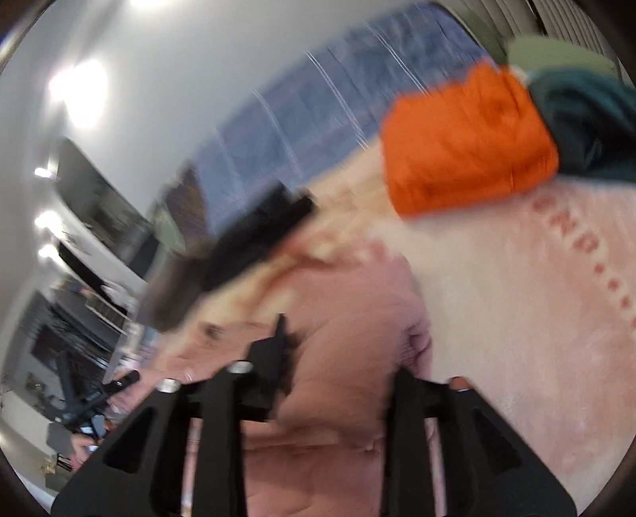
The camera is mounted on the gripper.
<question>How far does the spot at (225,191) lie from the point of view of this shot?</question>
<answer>Measured from the camera, the spot at (225,191) is 44.7in away.</answer>
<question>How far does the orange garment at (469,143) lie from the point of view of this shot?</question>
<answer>Measured from the camera, the orange garment at (469,143) is 7.5in away.</answer>
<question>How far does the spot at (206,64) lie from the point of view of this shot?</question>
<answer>Measured from the camera, the spot at (206,64) is 35.6in away.</answer>
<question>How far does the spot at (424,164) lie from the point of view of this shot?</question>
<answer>Measured from the camera, the spot at (424,164) is 8.9in away.</answer>
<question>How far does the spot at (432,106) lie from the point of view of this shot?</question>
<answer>Measured from the camera, the spot at (432,106) is 11.1in away.</answer>
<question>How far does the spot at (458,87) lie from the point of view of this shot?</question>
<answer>Measured from the camera, the spot at (458,87) is 10.3in away.</answer>
